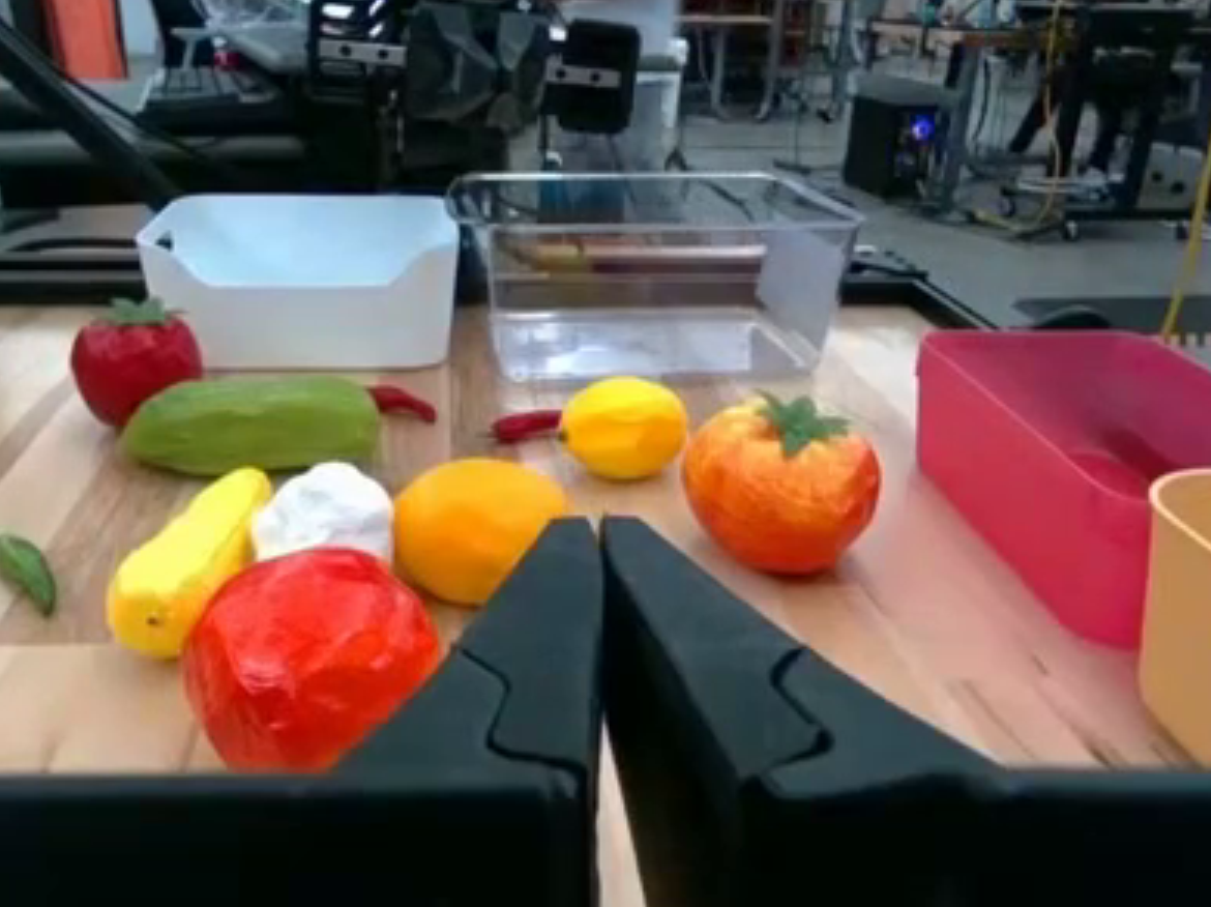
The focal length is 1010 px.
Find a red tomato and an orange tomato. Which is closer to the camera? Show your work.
Red tomato: pixel (138, 355), depth ≈ 50.6 cm
Orange tomato: pixel (780, 470), depth ≈ 40.2 cm
Compare the depths: 40.2 < 50.6
Answer: orange tomato
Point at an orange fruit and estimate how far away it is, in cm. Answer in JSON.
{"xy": [476, 510], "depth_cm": 38.4}
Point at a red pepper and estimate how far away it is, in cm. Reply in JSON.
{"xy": [414, 408], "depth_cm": 56.3}
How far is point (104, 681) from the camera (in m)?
0.35
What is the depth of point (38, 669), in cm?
35.9
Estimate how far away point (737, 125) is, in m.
4.78
